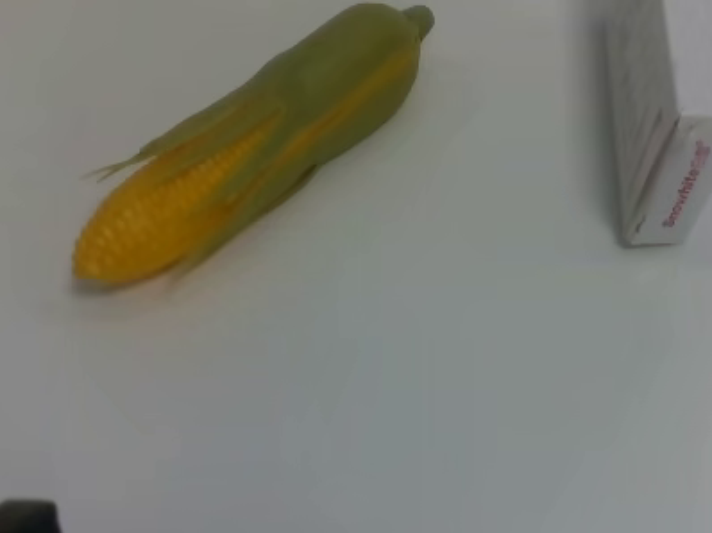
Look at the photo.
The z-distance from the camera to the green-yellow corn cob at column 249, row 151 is 45 centimeters.
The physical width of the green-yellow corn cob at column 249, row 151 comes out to 5 centimeters.
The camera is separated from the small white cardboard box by 41 centimeters.
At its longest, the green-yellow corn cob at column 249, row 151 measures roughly 19 centimeters.
